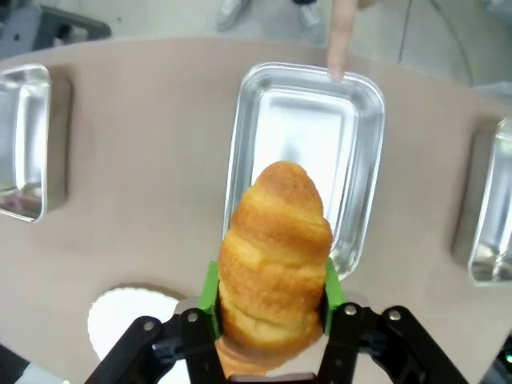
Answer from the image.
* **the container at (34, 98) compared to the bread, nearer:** bread
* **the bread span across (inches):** 2
